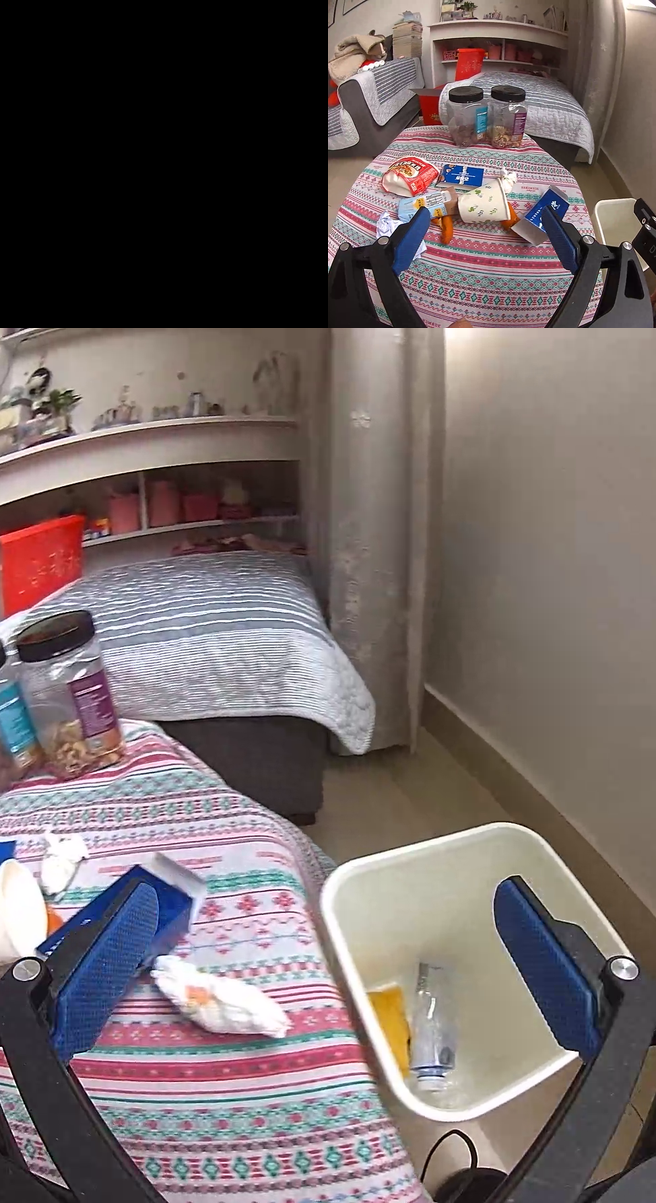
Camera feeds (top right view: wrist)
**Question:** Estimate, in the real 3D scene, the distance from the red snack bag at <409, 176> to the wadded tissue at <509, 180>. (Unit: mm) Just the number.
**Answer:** 212

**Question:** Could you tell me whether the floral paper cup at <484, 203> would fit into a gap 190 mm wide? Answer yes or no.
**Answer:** Yes

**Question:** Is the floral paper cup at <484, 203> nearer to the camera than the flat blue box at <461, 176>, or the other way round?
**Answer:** floral paper cup

